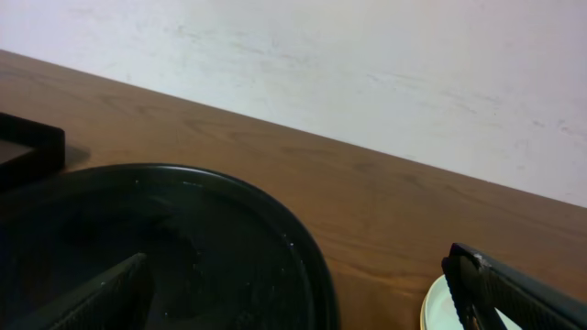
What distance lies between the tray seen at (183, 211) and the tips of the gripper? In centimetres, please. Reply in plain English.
Measured from the fingertips, the tray seen at (183, 211) is 28.6 cm away.
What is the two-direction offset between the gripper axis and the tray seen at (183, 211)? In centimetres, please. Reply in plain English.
To center the tray seen at (183, 211) on the tool axis, the gripper moves 12.8 cm to the left and 12.5 cm down.
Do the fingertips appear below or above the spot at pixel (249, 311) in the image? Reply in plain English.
The fingertips appear above the spot at pixel (249, 311) in the image.
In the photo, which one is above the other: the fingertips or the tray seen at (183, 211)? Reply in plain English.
In the photo, the tray seen at (183, 211) is above the fingertips.
